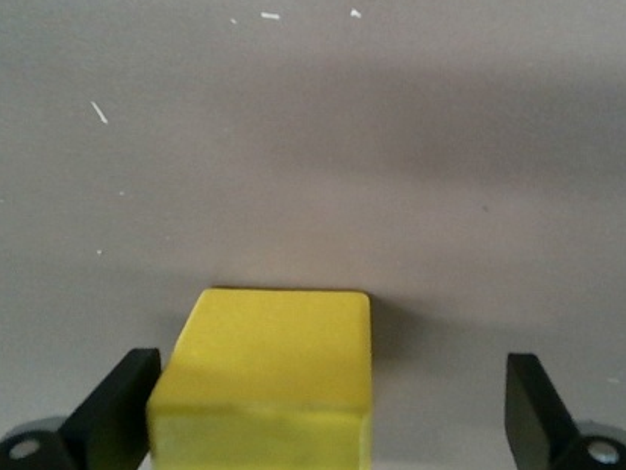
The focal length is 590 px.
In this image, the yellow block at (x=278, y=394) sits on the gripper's left.
